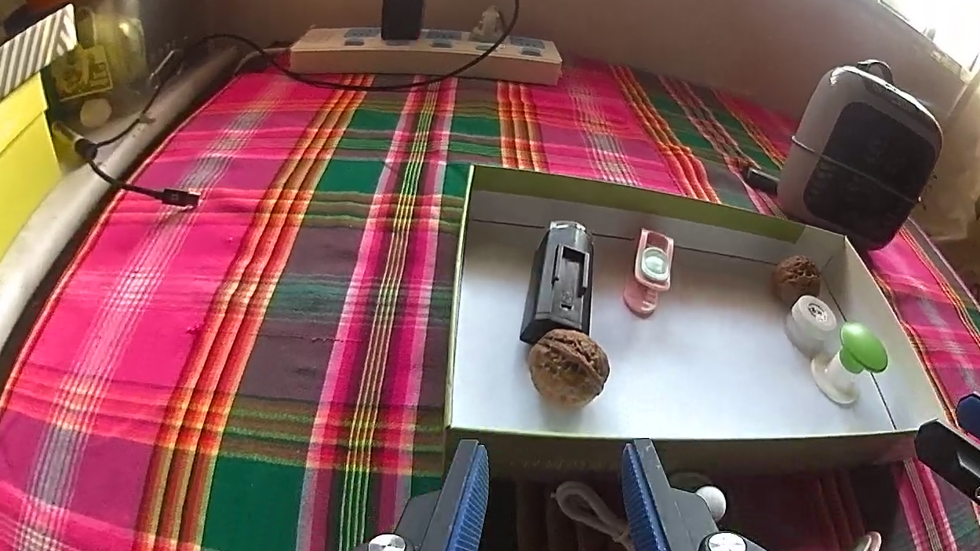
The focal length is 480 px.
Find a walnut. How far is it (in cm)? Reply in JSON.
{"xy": [568, 376], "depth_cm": 17.4}
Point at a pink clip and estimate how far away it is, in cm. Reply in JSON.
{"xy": [650, 270], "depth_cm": 22.0}
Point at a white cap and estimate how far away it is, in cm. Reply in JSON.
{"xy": [811, 319], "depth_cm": 23.3}
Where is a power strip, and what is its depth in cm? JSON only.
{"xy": [425, 52], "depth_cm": 36.6}
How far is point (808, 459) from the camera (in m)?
0.177
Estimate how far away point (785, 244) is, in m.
0.276
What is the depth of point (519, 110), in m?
0.359
